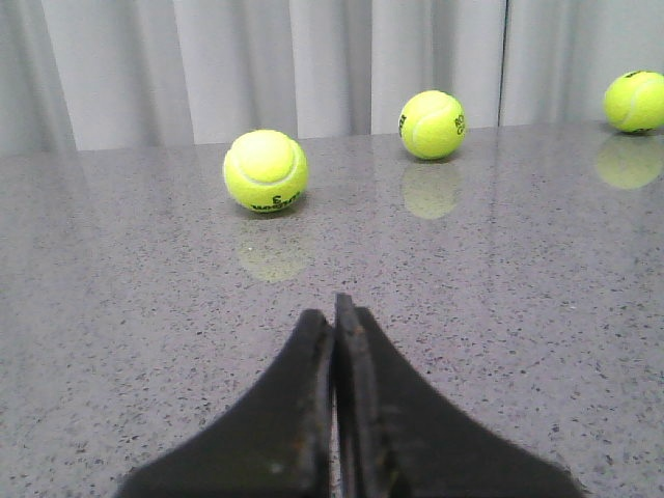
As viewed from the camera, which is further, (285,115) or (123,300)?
(285,115)

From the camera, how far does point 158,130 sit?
0.685m

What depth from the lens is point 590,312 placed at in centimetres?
26.2

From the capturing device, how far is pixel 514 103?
2.073 ft

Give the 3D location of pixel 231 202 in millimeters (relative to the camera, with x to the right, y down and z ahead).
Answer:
(-93, -21, 467)

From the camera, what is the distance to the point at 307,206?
441 mm

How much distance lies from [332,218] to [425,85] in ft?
0.999

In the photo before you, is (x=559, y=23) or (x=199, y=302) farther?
(x=559, y=23)

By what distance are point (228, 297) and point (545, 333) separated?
0.593ft

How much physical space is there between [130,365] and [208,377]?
1.80 inches

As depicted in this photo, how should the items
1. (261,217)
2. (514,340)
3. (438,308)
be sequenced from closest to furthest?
(514,340) → (438,308) → (261,217)

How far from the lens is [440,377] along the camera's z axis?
23.2 cm

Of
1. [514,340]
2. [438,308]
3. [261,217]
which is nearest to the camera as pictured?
[514,340]

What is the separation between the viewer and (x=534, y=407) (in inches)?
8.28

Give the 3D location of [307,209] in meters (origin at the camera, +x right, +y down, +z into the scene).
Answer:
(-0.022, -0.014, 0.436)

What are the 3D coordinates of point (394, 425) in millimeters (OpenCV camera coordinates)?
(8, 26, 66)

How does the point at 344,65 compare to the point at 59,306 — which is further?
the point at 344,65

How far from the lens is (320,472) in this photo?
62 millimetres

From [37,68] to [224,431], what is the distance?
728mm

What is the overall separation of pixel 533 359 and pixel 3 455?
23.4 cm

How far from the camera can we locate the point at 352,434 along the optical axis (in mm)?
85

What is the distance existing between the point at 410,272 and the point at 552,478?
26.5 cm

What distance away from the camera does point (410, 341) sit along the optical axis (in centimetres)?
25.7
